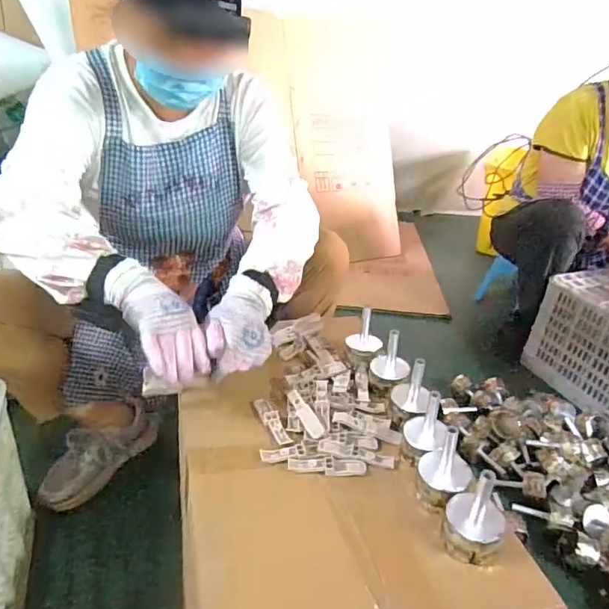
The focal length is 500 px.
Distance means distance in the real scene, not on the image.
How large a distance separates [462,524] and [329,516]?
0.491ft

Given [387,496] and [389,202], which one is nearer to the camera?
[387,496]

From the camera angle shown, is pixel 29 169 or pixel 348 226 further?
pixel 348 226

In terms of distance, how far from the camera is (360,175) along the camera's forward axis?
2.30m

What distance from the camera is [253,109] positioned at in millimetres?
864

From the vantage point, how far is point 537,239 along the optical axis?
1.54 metres

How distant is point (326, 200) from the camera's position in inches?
79.94

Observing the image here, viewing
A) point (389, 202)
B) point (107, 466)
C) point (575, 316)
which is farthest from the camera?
point (389, 202)

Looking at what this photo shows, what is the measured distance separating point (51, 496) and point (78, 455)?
84 mm

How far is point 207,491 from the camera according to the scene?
0.60 m

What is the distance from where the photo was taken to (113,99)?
0.81 m

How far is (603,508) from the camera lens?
99.7cm

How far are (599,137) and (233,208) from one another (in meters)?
1.14

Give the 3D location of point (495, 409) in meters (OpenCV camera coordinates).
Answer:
(0.473, 0.259, 1.230)

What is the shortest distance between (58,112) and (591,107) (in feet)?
4.54

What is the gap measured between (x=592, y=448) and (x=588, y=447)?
1.0cm

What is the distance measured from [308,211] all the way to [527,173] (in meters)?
1.09

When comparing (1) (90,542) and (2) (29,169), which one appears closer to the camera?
(2) (29,169)

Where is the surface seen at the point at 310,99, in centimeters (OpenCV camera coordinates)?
(2.6, -88.0, 212.6)

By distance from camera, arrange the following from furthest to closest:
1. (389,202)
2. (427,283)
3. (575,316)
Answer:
(389,202), (427,283), (575,316)

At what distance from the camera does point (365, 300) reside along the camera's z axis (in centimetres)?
214.7

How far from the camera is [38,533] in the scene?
894mm

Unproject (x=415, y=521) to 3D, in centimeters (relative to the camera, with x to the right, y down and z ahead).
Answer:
(13.0, 25.4, 57.9)
